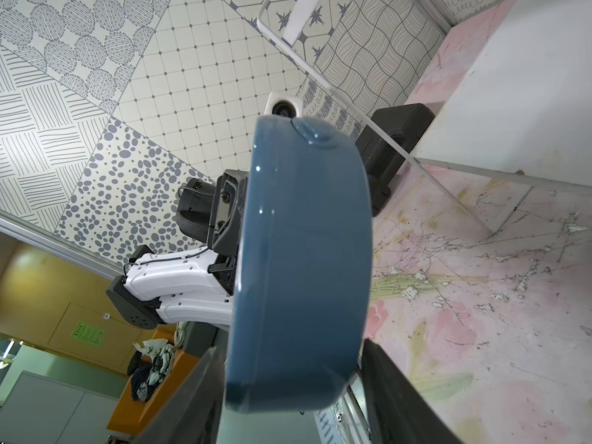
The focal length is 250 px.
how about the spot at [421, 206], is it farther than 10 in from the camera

Yep.

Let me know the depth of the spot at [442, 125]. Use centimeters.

Approximately 25.2 cm.

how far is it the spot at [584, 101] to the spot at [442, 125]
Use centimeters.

Approximately 10.4 cm.

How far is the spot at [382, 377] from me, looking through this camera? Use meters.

Approximately 0.078 m.

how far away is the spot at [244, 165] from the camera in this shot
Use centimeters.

Approximately 66.7 cm.

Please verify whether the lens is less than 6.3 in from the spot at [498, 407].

Nope.

